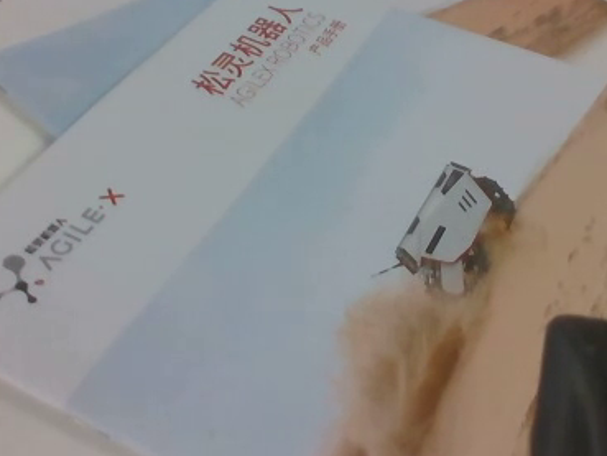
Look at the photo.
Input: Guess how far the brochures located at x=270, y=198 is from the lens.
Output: ~30.5 cm
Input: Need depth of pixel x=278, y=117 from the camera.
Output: ~33.3 cm
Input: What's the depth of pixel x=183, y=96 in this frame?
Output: ~33.8 cm
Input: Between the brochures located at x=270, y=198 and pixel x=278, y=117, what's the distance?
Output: ~4.0 cm
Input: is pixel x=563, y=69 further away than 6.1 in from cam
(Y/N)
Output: Y
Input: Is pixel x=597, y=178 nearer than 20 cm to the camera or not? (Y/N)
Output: N
